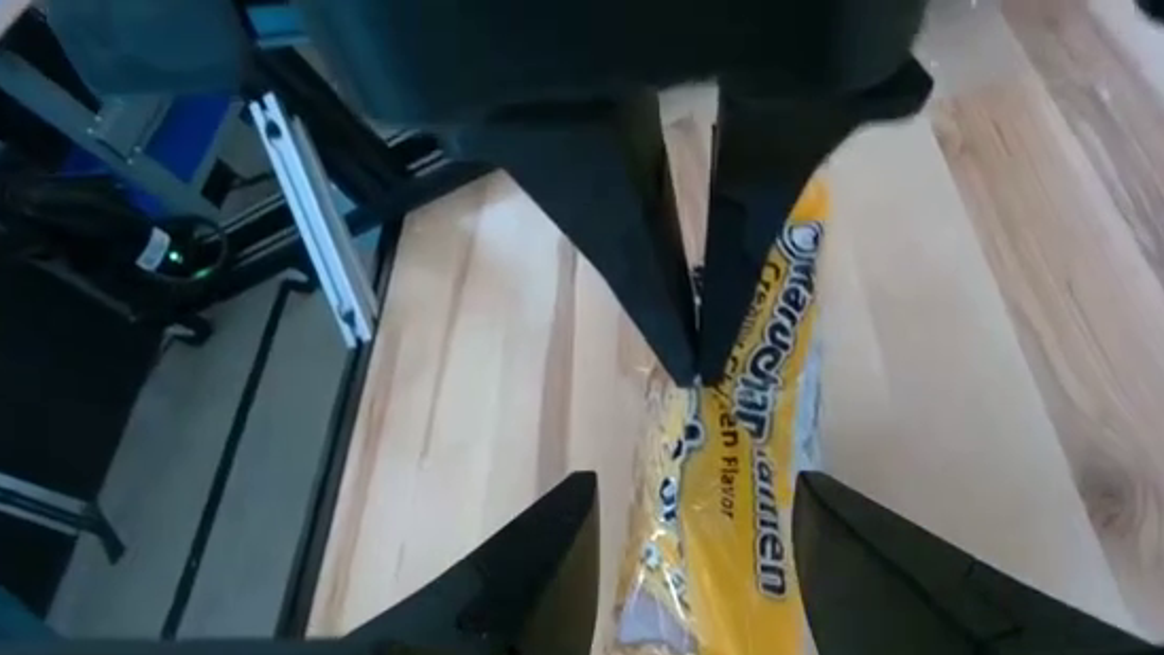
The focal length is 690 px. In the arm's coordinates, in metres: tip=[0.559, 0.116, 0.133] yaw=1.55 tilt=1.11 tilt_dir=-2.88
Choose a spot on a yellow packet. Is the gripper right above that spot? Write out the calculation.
Yellow packet: at (707, 639)
Spot straight below the gripper: (786, 590)
Gap right in the picture ≈ -0.018 m
Gap up in the picture ≈ -0.006 m
Picture right, in the arm's axes = (cos(yaw), sin(yaw)) = (cos(1.55), sin(1.55)) = (0.021, 1.000)
Picture up, in the arm's axes = (-sin(yaw), cos(yaw)) = (-1.000, 0.021)
Move = gap right · picture right + gap up · picture up = -0.018 · (0.021, 1.000) + (-0.006) · (-1.000, 0.021) = (0.006, -0.018) m
Goal = tip + move = (0.559, 0.116) + (0.006, -0.018) = (0.565, 0.098) m
Length of the move = √(0.006² + (-0.018)²) = 0.019 m
Lined up (within 0.02 m)? 0.019 < 0.02, so yes
